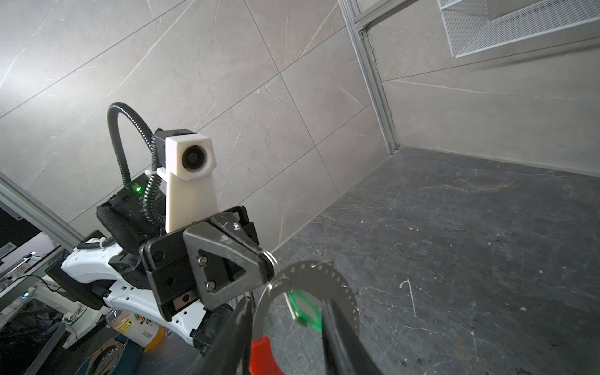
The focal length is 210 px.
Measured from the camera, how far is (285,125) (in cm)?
70.3

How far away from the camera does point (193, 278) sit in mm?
183

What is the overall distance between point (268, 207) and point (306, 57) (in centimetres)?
47.9

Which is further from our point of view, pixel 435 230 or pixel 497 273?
pixel 435 230

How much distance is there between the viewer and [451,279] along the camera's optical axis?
38.4cm

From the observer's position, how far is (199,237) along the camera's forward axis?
0.163 metres

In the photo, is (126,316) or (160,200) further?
(126,316)

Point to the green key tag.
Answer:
(305,310)

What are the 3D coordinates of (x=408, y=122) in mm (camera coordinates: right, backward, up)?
(426, -729, 215)

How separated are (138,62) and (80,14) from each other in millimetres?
132

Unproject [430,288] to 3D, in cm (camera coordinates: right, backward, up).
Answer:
(26.9, -39.2, -17.6)

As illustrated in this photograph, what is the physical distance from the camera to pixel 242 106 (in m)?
0.646

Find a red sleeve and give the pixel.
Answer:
[262,357]

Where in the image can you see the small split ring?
(271, 258)

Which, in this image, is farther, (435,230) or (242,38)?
(242,38)

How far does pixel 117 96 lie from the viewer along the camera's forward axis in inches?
21.36

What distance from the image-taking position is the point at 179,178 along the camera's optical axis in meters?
0.178

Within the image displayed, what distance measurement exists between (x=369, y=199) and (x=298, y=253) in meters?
0.272

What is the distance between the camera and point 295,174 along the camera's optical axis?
29.93 inches

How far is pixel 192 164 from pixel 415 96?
72.1 centimetres
